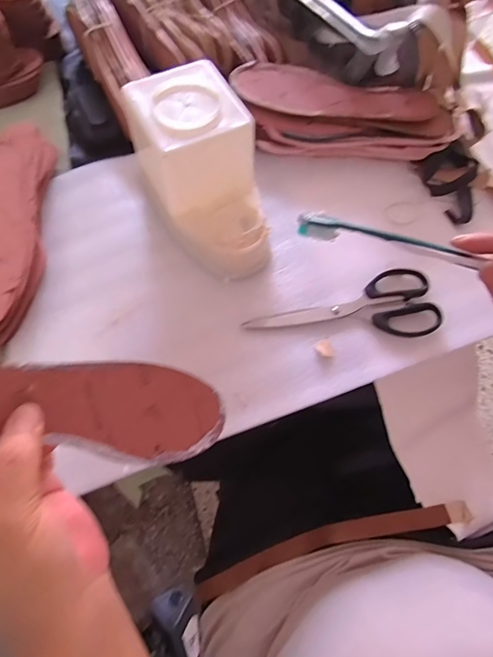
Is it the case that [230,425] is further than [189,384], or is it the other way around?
[230,425]

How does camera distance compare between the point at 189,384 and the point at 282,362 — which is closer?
the point at 189,384

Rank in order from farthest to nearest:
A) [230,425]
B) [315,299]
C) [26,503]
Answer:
[315,299]
[230,425]
[26,503]

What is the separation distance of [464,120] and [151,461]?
0.58m

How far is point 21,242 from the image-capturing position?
42.7cm

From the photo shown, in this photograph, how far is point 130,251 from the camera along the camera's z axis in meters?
0.46

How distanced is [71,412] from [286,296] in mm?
249

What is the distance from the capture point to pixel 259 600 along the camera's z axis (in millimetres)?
417

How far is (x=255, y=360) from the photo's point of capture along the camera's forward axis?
39.3cm

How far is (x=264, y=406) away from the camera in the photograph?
1.228ft

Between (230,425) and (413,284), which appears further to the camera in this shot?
(413,284)

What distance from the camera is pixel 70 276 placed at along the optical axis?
17.41 inches

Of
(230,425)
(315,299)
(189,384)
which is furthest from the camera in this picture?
(315,299)

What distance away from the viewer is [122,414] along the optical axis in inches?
10.78

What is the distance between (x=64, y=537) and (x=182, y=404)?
113mm

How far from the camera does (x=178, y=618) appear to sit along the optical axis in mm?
294

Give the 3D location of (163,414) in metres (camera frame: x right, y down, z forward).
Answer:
(-0.061, 0.064, 0.295)

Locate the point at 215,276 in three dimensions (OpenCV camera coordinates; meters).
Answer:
(-0.034, -0.056, 0.433)

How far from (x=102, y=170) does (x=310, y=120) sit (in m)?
0.26

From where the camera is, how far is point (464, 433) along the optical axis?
479 millimetres

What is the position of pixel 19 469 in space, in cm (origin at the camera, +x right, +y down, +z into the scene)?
(-12.0, 7.4, 21.1)

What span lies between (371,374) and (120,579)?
0.81 m

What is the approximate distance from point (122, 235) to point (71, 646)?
0.38m
